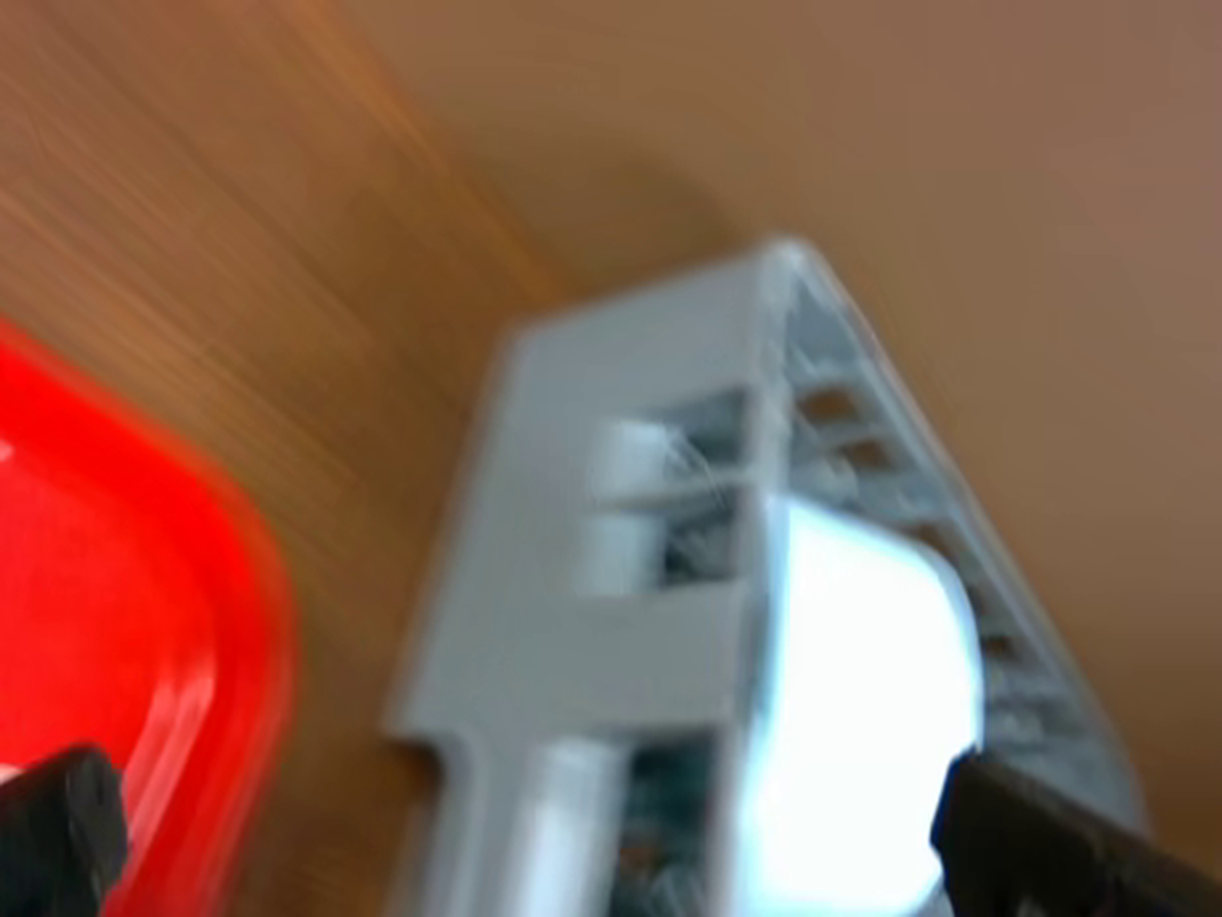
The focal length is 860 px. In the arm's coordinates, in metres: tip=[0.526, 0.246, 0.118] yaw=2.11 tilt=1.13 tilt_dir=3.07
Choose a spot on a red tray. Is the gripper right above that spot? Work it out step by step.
Red tray: pixel (54, 610)
Spot straight below the gripper: (51, 805)
Error right in the image ≈ -0.008 m
Error up in the image ≈ 0.037 m
Image right, in the arm's axes = (cos(yaw), sin(yaw)) = (cos(2.11), sin(2.11)) = (-0.513, 0.858)
Image up, in the arm's axes = (-sin(yaw), cos(yaw)) = (-0.858, -0.513)
Move = error right × image right + error up × image up = -0.008 × (-0.513, 0.858) + 0.037 × (-0.858, -0.513) = (-0.028, -0.026) m
New position = tip + move = (0.526, 0.246) + (-0.028, -0.026) = (0.498, 0.220) m
Length of the move = √((-0.028)² + (-0.026)²) = 0.038 m
Lined up (within 0.02 m)? 0.038 ≥ 0.02, so no
